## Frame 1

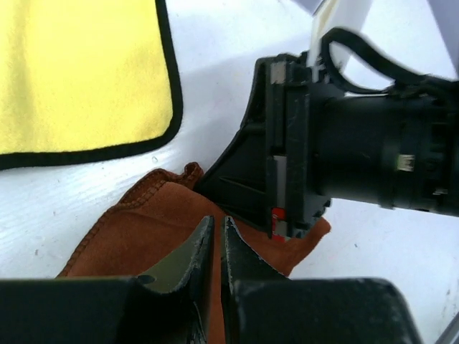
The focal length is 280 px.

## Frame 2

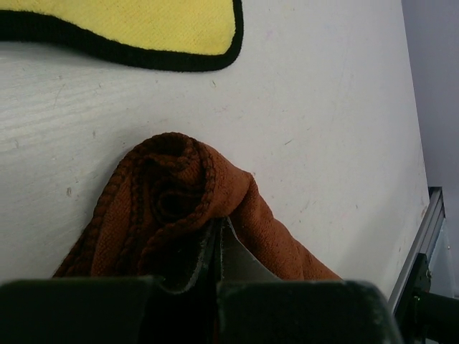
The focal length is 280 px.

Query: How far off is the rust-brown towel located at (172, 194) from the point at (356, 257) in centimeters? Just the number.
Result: 26.2
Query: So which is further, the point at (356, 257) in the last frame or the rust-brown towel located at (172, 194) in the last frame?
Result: point at (356, 257) in the last frame
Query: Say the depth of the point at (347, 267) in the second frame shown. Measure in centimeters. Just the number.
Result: 29.4
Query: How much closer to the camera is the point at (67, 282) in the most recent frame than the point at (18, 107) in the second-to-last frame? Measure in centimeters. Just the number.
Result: 14.9
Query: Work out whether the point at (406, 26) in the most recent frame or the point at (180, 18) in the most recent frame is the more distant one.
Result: point at (406, 26) in the most recent frame
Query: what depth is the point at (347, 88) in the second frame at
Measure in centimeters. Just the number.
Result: 30.4
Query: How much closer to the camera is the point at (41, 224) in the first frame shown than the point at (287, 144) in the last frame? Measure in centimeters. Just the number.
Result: 3.8
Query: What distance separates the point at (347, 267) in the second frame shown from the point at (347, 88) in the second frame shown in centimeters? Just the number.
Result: 19.3
